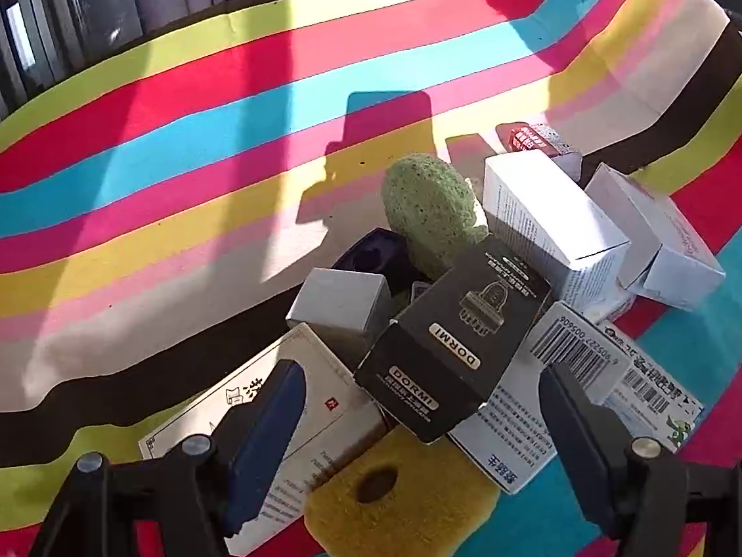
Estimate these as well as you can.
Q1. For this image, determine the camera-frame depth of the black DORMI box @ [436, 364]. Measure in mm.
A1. 122

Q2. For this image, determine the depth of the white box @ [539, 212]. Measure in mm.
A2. 178

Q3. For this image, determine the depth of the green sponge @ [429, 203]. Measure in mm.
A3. 204

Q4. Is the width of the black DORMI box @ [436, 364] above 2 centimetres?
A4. yes

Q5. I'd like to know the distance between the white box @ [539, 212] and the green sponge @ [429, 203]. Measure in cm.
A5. 6

